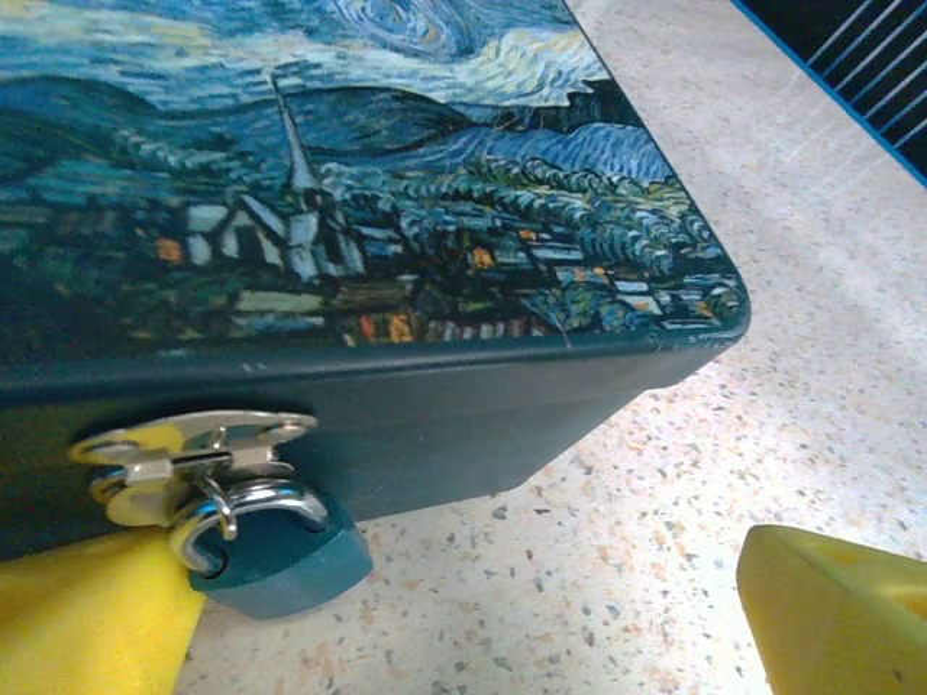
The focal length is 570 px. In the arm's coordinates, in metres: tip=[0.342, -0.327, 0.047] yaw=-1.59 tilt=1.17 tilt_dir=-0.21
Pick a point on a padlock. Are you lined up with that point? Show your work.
Padlock: pixel (284, 559)
Where the gripper would land, going straight down: (404, 600)
Error right in the picture ≈ -0.029 m
Error up in the picture ≈ -0.005 m, after correcting for the viewing angle (in raw pixels, the point is above the landing spot)
Picture right, in the arm's axes = (cos(yaw), sin(yaw)) = (cos(-1.59), sin(-1.59)) = (-0.019, -1.000)
Picture up, in the arm's axes = (-sin(yaw), cos(yaw)) = (1.000, -0.019)
Move = error right × picture right + error up × picture up = -0.029 × (-0.019, -1.000) + (-0.005) × (1.000, -0.019) = (-0.004, 0.029) m
Goal = tip + move = (0.342, -0.327) + (-0.004, 0.029) = (0.338, -0.298) m
Length of the move = √((-0.004)² + 0.029²) = 0.029 m
Lined up (within 0.02 m)? 0.029 ≥ 0.02, so no
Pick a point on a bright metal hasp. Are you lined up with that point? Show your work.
Bright metal hasp: pixel (189, 443)
Where the gripper would land, going straight down: (404, 600)
Error right in the picture ≈ -0.044 m
Error up in the picture ≈ -0.003 m
Picture right, in the arm's axes = (cos(yaw), sin(yaw)) = (cos(-1.59), sin(-1.59)) = (-0.019, -1.000)
Picture up, in the arm's axes = (-sin(yaw), cos(yaw)) = (1.000, -0.019)
Move = error right × picture right + error up × picture up = -0.044 × (-0.019, -1.000) + (-0.003) × (1.000, -0.019) = (-0.002, 0.044) m
Goal = tip + move = (0.342, -0.327) + (-0.002, 0.044) = (0.340, -0.283) m
Length of the move = √((-0.002)² + 0.044²) = 0.044 m
Lined up (within 0.02 m)? 0.044 ≥ 0.02, so no
